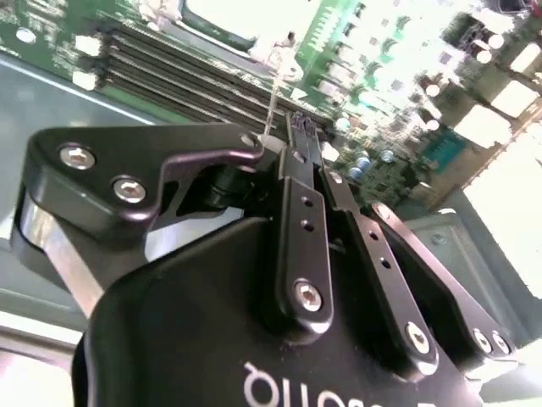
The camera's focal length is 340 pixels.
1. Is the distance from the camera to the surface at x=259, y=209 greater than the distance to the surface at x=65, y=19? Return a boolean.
False
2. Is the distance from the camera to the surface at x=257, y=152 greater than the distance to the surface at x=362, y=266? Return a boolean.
True
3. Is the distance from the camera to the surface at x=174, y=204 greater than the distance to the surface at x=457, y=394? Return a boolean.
True
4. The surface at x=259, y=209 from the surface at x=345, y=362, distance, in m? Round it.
0.06 m.
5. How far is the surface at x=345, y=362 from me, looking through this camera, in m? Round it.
0.07 m.
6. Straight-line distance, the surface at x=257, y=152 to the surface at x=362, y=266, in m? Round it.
0.05 m.
